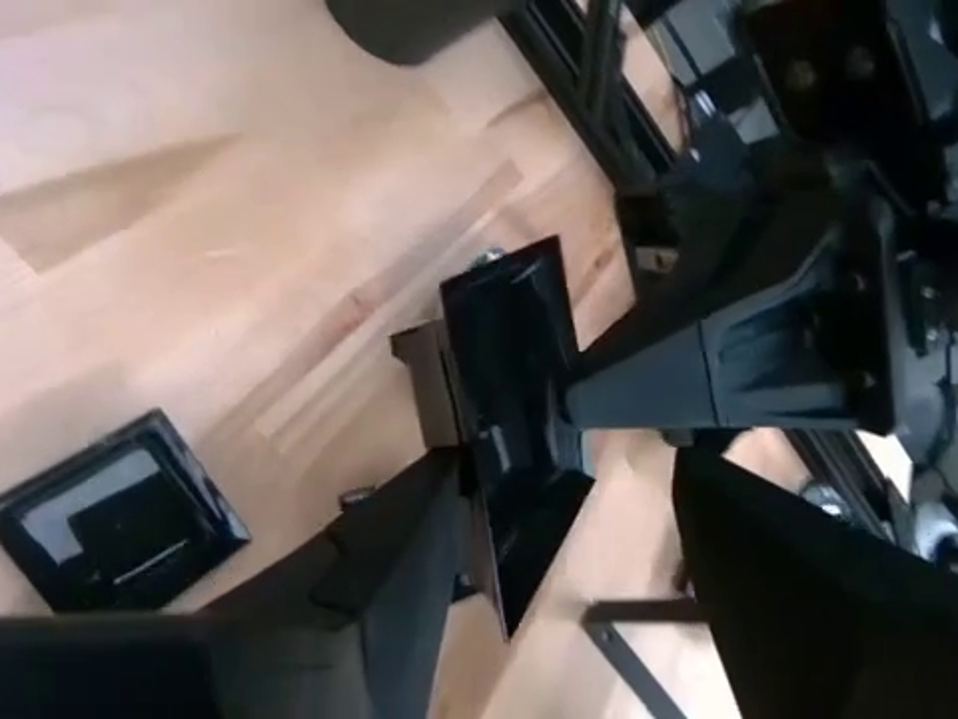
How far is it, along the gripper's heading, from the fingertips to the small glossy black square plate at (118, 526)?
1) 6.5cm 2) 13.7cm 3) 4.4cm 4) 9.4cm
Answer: 4
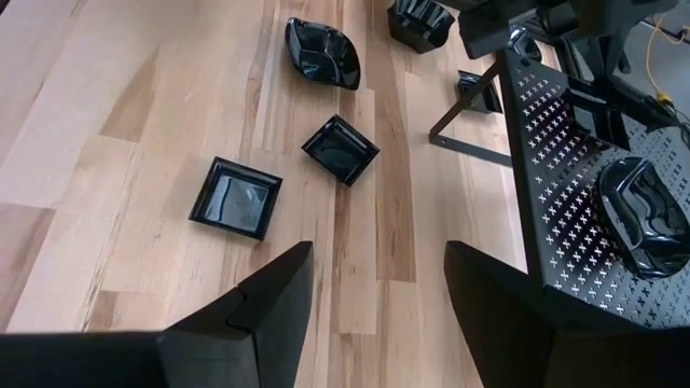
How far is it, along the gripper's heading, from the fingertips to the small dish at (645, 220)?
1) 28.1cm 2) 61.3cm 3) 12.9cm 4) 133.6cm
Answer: 3
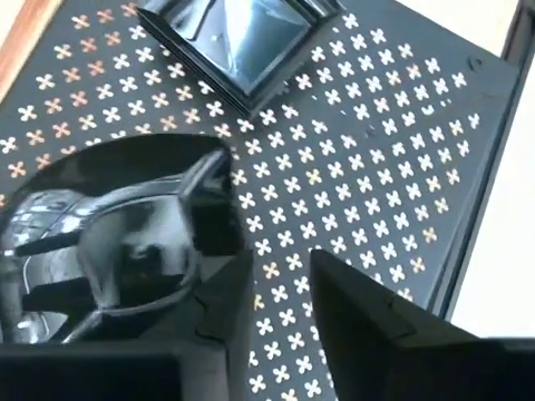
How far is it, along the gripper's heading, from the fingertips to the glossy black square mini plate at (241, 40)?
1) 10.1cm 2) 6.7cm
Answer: 2
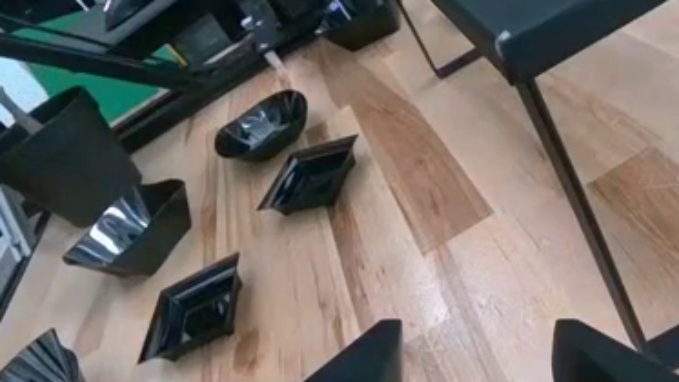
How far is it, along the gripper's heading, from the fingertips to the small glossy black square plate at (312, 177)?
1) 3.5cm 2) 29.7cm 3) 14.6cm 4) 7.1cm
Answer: 2
